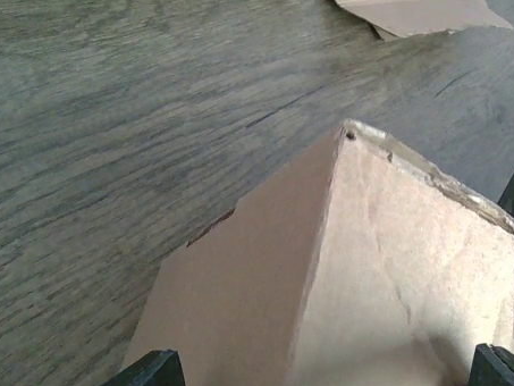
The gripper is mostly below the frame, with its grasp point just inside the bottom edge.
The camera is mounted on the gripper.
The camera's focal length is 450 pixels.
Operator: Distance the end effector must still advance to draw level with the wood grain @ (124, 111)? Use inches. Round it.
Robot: The gripper's remaining advance to be level with the wood grain @ (124, 111) is 7 in.
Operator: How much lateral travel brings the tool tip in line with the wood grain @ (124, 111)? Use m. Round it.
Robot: Measured left/right from the fingertips, the wood grain @ (124, 111) sits 0.11 m to the left.
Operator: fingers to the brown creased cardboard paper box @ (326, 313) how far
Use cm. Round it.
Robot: The gap between the jaw tips and the brown creased cardboard paper box @ (326, 313) is about 2 cm.
